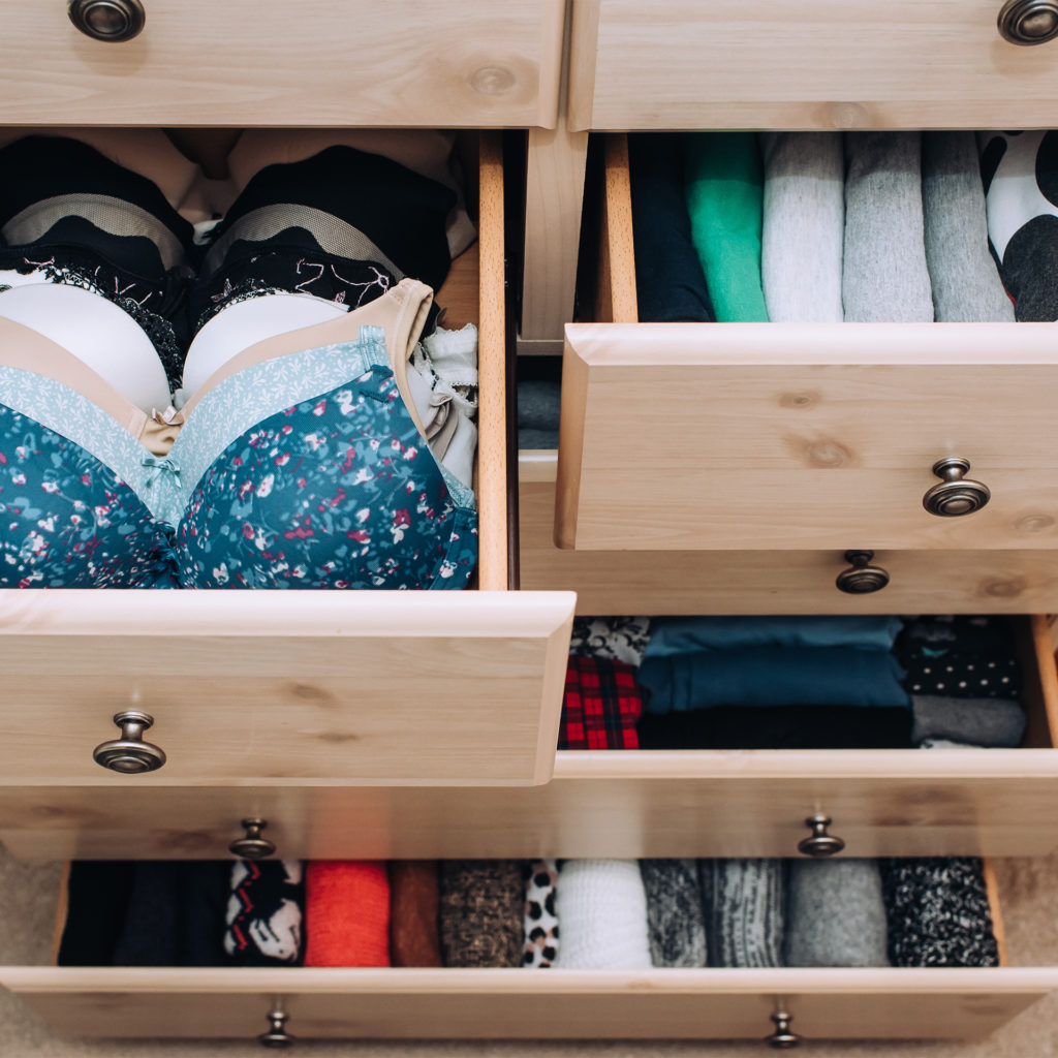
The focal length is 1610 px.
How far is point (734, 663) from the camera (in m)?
1.152
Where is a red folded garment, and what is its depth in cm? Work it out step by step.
Position in the image: (346, 913)
Opposite edges: (346, 861), (347, 965)
Apparent size = √((347 − 346)² + (965 − 861)²) = 104 px
True size ≈ 7.6 cm
Distance = focal length × true size ÷ apparent size = 1610 × 7.6 ÷ 104 = 117.7 cm
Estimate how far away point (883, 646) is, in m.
1.152
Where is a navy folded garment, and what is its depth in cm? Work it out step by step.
Position in the image: (778, 729)
Opposite edges: (635, 729), (909, 727)
Apparent size = √((909 − 635)² + (729 − 727)²) = 274 px
True size ≈ 19.6 cm
Distance = focal length × true size ÷ apparent size = 1610 × 19.6 ÷ 274 = 115.2 cm
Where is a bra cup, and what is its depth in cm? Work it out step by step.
Position in the image: (328, 501)
Opposite edges: (180, 521), (446, 489)
Apparent size = √((446 − 180)² + (521 − 489)²) = 268 px
True size ≈ 16.0 cm
Distance = focal length × true size ÷ apparent size = 1610 × 16.0 ÷ 268 = 96.1 cm
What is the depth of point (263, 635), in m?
0.803
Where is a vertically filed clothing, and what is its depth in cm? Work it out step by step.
Position in the image: (960, 232)
Opposite edges: (942, 133), (972, 321)
Apparent size = √((972 − 942)² + (321 − 133)²) = 190 px
True size ≈ 11.7 cm
Distance = focal length × true size ÷ apparent size = 1610 × 11.7 ÷ 190 = 99.1 cm
